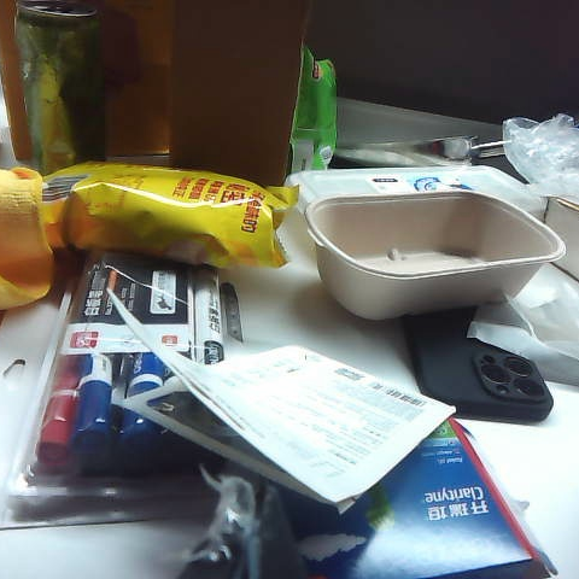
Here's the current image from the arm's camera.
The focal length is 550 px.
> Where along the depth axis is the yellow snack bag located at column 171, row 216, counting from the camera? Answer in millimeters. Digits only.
333
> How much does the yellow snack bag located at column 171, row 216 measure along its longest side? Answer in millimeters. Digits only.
130
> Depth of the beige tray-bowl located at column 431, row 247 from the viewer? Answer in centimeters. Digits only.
46.4
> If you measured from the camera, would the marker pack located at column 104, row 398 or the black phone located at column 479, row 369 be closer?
marker pack
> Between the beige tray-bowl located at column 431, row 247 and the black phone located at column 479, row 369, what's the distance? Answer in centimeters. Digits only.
14.9
